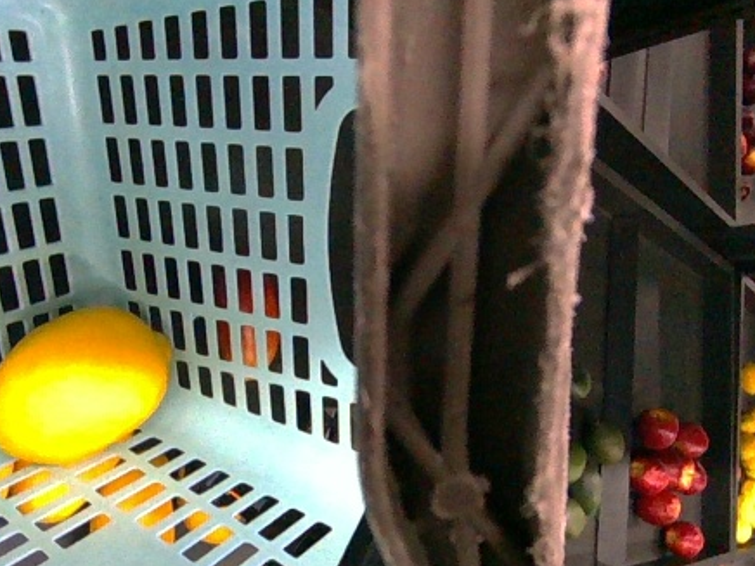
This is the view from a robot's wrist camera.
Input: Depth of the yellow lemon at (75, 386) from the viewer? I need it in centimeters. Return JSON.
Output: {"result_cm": 29.1}
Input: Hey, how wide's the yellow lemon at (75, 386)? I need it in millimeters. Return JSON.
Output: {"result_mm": 81}
